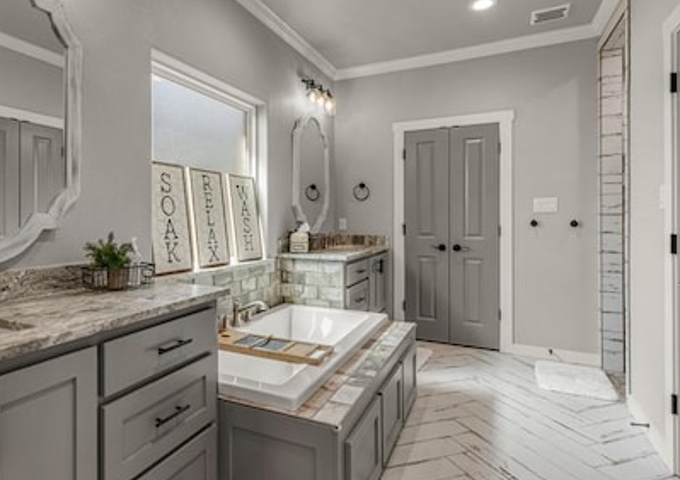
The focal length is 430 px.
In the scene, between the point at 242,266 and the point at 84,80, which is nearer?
the point at 84,80

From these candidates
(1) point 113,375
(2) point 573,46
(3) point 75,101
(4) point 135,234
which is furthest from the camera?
(2) point 573,46

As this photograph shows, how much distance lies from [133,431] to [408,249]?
3375 millimetres

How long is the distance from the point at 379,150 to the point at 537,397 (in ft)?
8.53

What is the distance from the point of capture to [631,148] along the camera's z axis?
2.82 metres

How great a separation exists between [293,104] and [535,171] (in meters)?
2.22

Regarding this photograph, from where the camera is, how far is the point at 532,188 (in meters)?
3.94

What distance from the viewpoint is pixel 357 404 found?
5.90ft

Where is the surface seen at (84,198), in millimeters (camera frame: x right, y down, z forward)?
(-1132, -188, 1794)

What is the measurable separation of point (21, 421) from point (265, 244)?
7.53 ft

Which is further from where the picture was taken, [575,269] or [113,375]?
[575,269]

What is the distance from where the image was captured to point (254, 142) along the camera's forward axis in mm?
3261

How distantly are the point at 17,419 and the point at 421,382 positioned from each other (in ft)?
9.22

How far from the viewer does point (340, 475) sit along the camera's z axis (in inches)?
63.5

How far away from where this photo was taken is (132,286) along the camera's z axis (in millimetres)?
1828

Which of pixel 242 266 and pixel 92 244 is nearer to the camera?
pixel 92 244

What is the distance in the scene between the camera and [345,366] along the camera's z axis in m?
2.18

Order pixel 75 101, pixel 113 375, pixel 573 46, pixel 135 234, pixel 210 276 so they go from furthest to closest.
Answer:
pixel 573 46 → pixel 210 276 → pixel 135 234 → pixel 75 101 → pixel 113 375

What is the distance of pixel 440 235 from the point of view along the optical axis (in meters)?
4.30

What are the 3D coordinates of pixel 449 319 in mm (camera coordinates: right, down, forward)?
(1030, 750, 4321)

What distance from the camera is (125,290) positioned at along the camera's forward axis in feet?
5.86

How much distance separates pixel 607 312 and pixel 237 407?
3221 millimetres

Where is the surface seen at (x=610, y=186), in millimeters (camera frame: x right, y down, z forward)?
(2161, -452, 3625)
